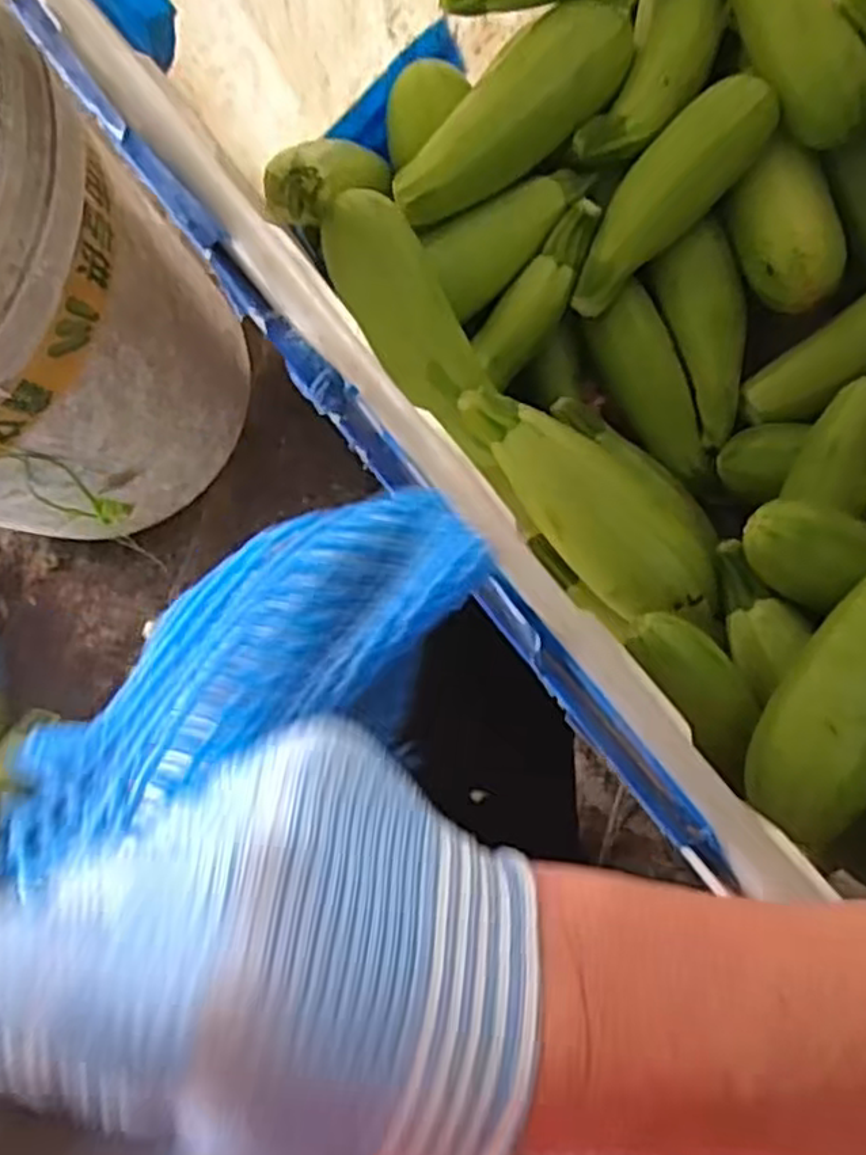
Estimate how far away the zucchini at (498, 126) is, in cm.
60.9
